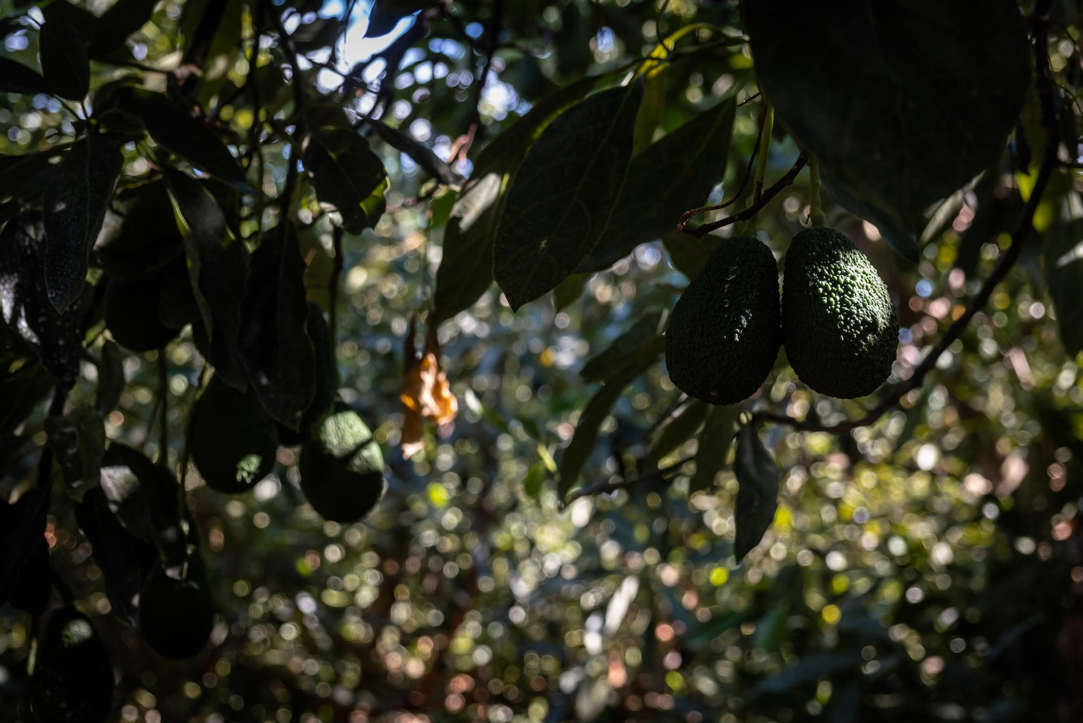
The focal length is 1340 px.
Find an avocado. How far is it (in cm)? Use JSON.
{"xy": [726, 325], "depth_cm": 72.4}
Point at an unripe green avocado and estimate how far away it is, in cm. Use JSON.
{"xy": [836, 316], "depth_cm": 70.9}
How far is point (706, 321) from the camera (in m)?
0.732
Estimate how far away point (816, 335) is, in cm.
71.2
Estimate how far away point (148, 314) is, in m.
0.919
